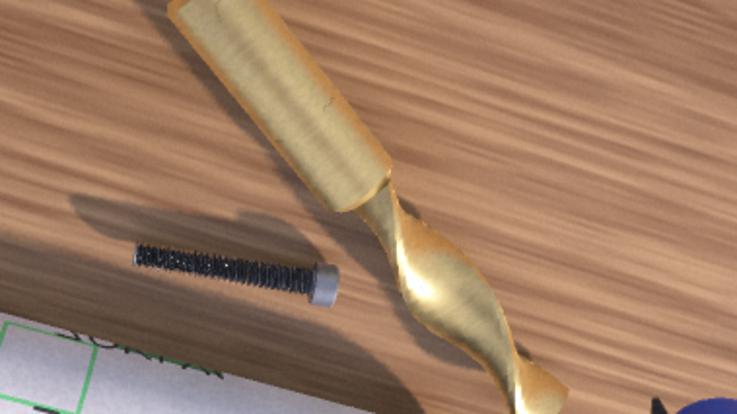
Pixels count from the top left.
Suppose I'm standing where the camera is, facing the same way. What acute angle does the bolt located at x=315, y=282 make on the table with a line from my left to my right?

12 degrees.

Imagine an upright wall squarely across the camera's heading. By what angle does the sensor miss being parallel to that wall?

70 degrees.

